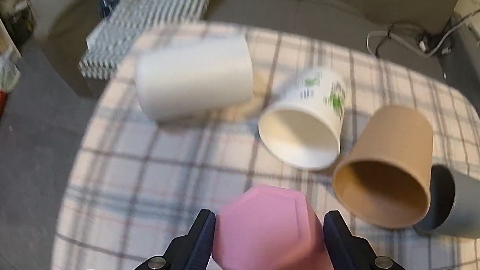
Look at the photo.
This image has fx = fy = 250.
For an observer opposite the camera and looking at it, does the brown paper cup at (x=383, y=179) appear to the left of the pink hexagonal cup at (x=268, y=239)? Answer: Yes.
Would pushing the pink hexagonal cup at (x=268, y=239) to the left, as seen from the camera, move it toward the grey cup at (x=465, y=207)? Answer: No.
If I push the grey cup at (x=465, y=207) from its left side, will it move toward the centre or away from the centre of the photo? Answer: Away from the centre.
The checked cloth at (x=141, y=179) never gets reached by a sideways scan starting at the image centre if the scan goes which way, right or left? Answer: Right.
